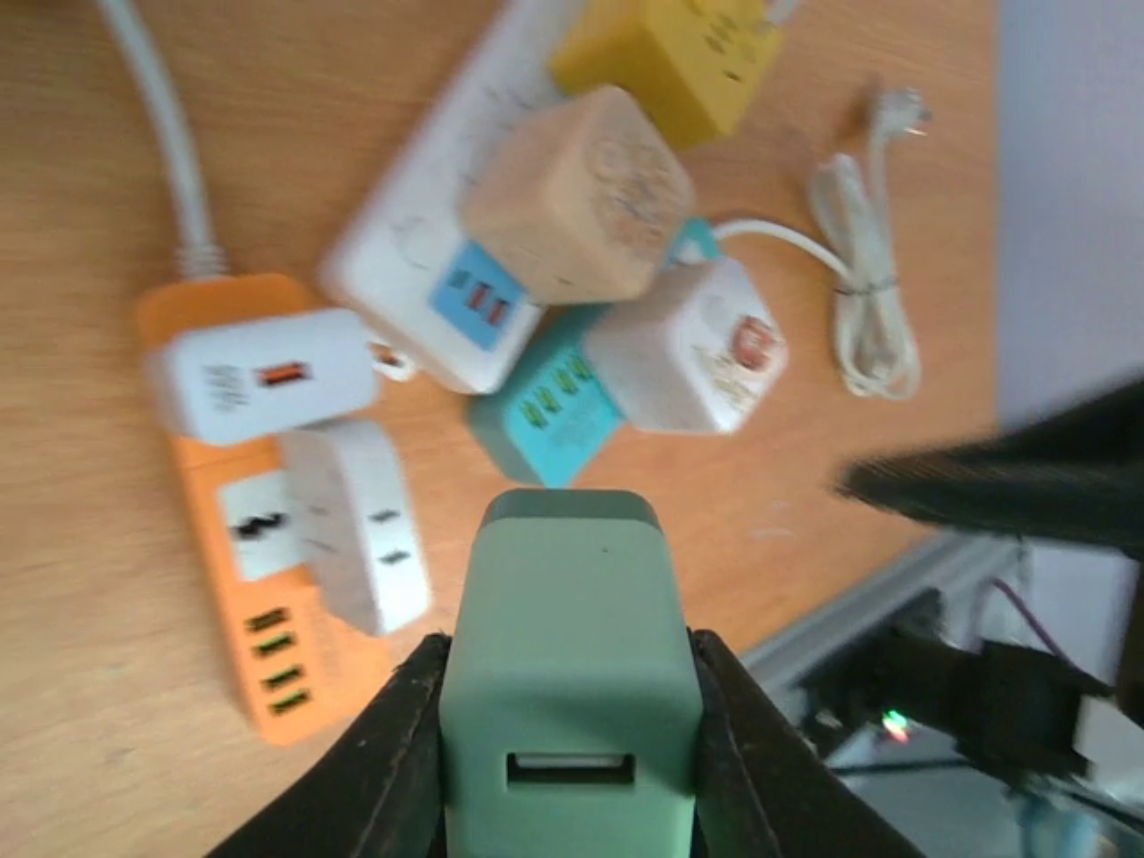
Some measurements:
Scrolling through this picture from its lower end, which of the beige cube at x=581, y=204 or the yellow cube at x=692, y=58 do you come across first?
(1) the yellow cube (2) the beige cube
2
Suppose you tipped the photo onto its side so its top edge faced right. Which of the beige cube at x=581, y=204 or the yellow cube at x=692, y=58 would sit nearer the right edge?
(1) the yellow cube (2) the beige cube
1
